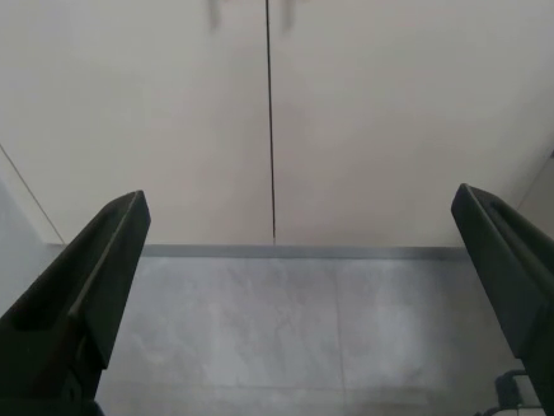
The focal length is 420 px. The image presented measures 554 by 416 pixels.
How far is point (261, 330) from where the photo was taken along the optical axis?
0.73 meters

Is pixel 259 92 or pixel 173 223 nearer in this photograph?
pixel 259 92

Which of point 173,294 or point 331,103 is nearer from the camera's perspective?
point 331,103

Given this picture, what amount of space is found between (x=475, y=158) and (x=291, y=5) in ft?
1.12

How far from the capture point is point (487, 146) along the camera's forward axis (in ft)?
1.90

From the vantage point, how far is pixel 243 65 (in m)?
0.48

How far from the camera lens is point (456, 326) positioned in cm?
74.9

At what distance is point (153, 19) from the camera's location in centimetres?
44.3

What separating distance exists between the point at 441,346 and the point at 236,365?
35.8 cm

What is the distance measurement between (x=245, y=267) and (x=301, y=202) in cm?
22.6

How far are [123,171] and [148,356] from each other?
0.32m

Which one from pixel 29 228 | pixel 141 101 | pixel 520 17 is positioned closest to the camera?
pixel 520 17

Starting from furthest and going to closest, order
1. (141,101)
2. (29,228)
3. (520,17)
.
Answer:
(29,228)
(141,101)
(520,17)

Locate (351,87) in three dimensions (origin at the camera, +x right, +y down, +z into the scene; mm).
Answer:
(90, -147, 507)

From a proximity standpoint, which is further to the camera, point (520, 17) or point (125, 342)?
point (125, 342)

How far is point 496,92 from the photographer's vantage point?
0.51m

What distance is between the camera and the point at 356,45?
0.47 m

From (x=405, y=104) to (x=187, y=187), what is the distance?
333 millimetres

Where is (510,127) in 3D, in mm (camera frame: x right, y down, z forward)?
(309, -106, 553)

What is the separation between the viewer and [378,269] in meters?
0.83

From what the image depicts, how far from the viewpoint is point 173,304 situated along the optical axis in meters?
0.76

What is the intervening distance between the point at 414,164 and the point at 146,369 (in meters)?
0.54

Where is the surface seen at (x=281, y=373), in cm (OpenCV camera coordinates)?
(0.7, 27.5, 68.1)
